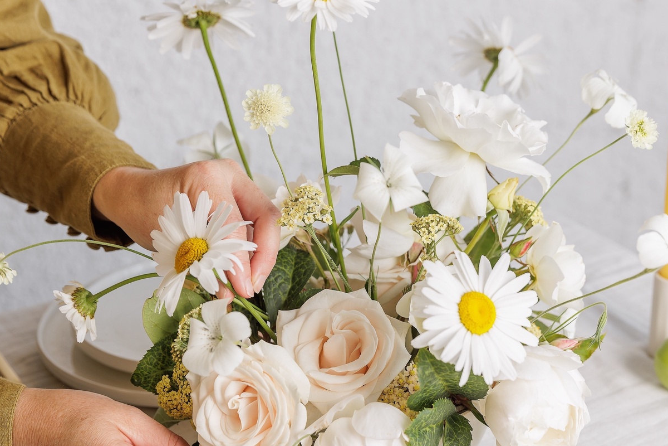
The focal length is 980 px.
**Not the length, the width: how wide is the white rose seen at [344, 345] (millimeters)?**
74 millimeters.

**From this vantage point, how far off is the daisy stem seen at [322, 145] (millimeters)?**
557 millimeters.

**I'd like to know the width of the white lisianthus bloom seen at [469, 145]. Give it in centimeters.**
8 centimeters.

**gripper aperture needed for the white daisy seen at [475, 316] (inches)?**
3 inches.

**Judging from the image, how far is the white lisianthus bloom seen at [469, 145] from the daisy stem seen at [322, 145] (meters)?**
0.09 meters.

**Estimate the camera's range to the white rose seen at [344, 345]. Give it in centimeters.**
54 centimeters.

